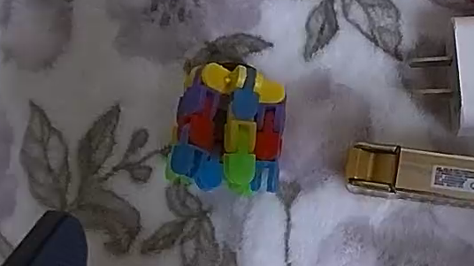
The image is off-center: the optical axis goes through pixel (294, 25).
Can you work out the 3D position of the multicoloured block toy relative to the camera? Please use x right, y down, z forward and give the numbers in centimetres.
Answer: (-2.6, 2.7, 17.5)
